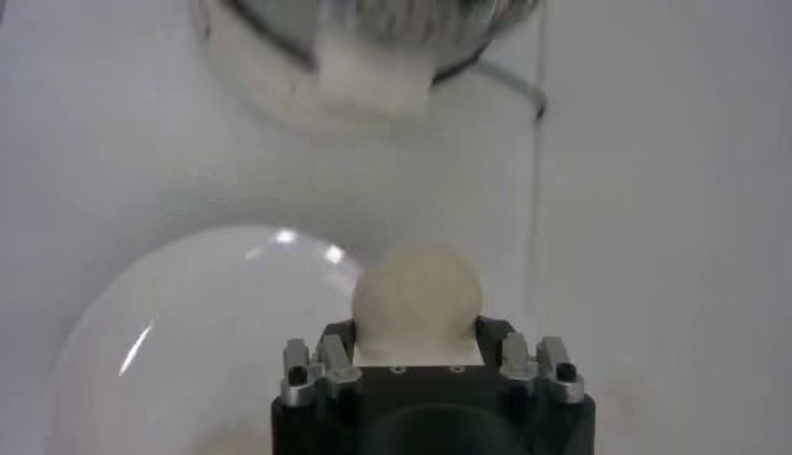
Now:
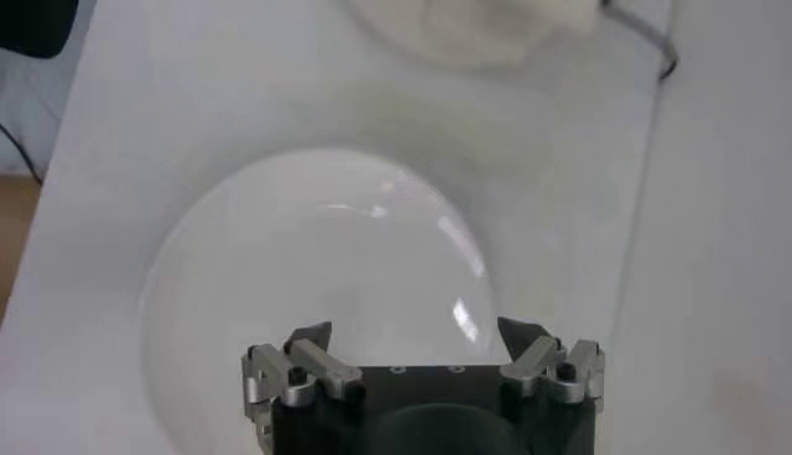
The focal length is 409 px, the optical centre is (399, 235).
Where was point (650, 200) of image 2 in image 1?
[540, 227]
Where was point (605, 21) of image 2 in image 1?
[479, 75]
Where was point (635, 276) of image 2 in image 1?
[536, 297]
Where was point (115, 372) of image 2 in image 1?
out of view
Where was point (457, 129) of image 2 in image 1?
[352, 188]
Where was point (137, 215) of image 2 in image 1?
[40, 314]
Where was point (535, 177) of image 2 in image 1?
[432, 221]
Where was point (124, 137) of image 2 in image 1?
[18, 241]
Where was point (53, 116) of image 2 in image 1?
out of view
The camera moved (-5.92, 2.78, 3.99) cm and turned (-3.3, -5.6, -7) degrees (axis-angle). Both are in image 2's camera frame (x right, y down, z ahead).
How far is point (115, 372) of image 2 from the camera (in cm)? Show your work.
In image 1: out of view, so can't triangulate
Depth ≈ 32.9 cm
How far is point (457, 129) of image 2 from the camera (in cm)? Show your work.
In image 1: (352, 188)
Lens distortion: small
With the camera's turn undone = (352, 188) rotated by (3.3, 5.6, 7) degrees = (399, 161)
Disparity in x = 399 - 457 = -58 px
Pixels from centre = 399 - 399 = 0 px
Depth = (focal length × move right - pixels from centre × move ahead) / disparity = (409 × (-5.92) - 0 × 3.99) / (-58) = (-2421.28 - 0) / (-58) = -2421.28 / (-58) = 41.7 cm
